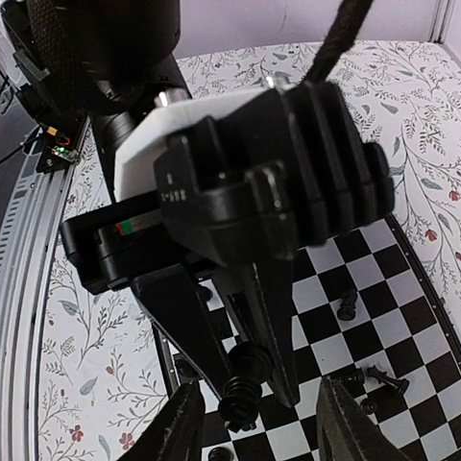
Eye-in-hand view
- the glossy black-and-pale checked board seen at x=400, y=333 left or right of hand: Right
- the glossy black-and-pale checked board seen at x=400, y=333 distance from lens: 28.0 centimetres
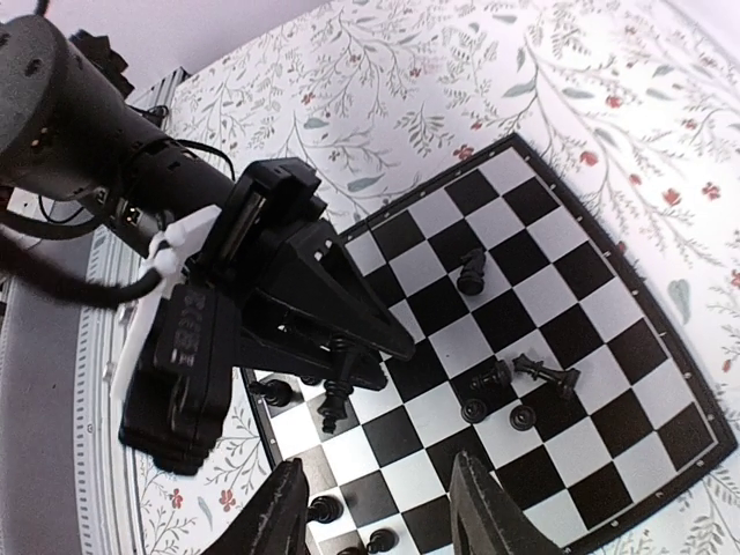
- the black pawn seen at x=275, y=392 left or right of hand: Left
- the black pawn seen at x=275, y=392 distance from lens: 26.1 centimetres
